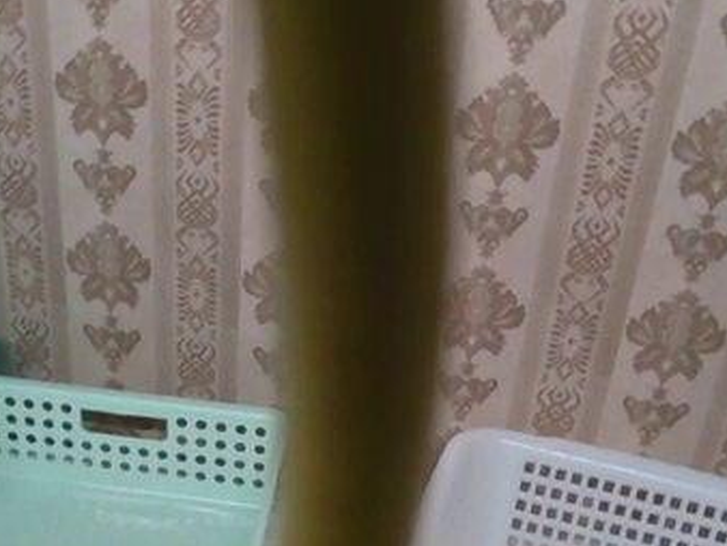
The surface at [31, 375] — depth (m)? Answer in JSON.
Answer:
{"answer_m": 0.688}
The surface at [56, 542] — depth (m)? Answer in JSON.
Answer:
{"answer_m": 0.570}
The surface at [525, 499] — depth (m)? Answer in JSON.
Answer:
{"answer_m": 0.570}
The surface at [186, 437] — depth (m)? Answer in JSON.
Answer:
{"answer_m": 0.614}
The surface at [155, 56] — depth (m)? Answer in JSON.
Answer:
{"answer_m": 0.579}
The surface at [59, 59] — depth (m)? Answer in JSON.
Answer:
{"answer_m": 0.587}
